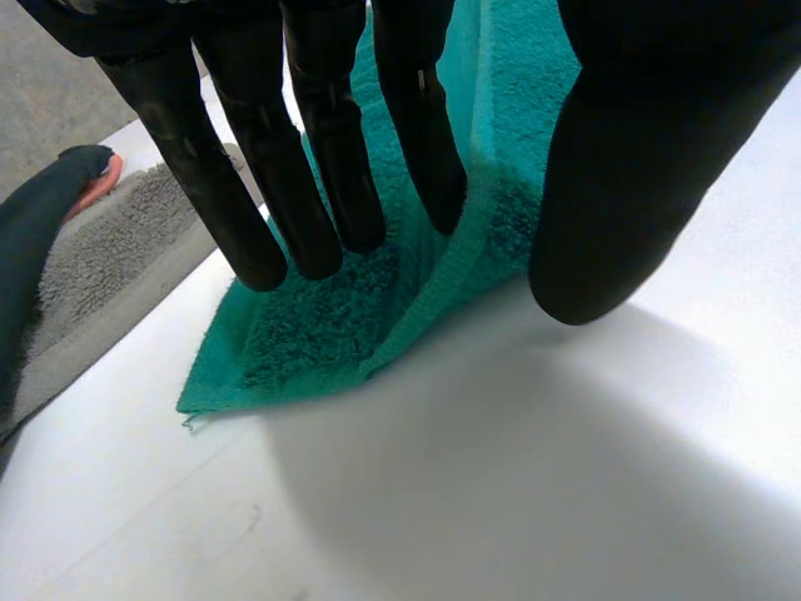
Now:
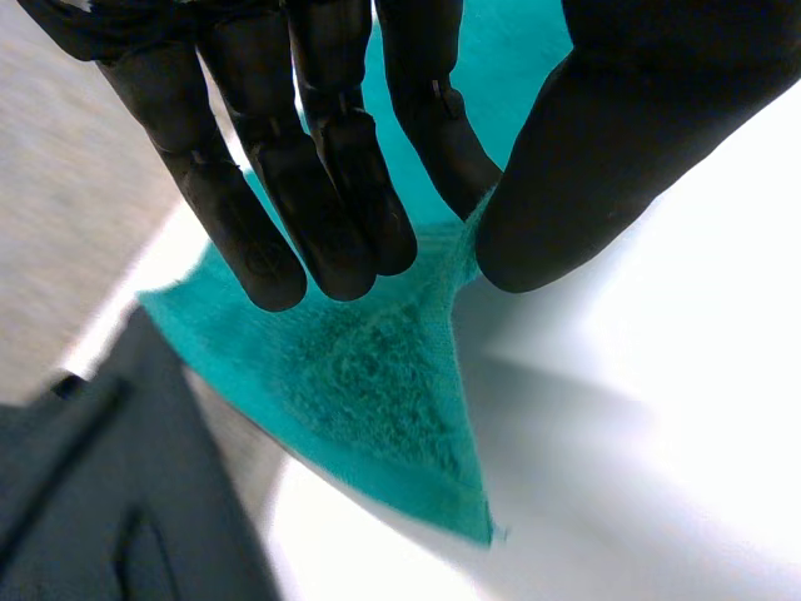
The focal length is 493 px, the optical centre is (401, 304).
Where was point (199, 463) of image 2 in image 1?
[11, 334]
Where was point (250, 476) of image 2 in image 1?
[43, 369]
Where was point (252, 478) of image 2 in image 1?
[42, 372]
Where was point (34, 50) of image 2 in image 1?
out of view
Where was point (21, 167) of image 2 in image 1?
out of view
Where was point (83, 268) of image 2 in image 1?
[86, 112]
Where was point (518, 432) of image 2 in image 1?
[315, 445]
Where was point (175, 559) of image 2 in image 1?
out of view
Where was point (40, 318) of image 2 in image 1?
[25, 145]
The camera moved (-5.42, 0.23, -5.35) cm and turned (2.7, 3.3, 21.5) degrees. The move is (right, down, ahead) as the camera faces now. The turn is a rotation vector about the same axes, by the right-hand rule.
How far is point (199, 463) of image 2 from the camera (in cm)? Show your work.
Same point in image 1: (11, 334)
Lens distortion: small
With the camera's turn undone = (11, 334) rotated by (-2.7, -3.3, -21.5) degrees = (4, 514)
Parallax in x = 4 - 199 = -195 px
Pixels from centre = 4 - 401 = -397 px
Depth = (focal length × move right - pixels from centre × move ahead) / parallax = (493 × (-5.42) - (-397) × (-5.35)) / (-195) = (-2672.06 - 2123.95) / (-195) = -4796.01 / (-195) = 24.6 cm
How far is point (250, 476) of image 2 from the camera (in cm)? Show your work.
Same point in image 1: (43, 369)
Lens distortion: small
With the camera's turn undone = (43, 369) rotated by (-2.7, -3.3, -21.5) degrees = (50, 536)
Parallax in x = 50 - 250 = -200 px
Pixels from centre = 50 - 401 = -351 px
Depth = (focal length × move right - pixels from centre × move ahead) / parallax = (493 × (-5.42) - (-351) × (-5.35)) / (-200) = (-2672.06 - 1877.85) / (-200) = -4549.91 / (-200) = 22.7 cm
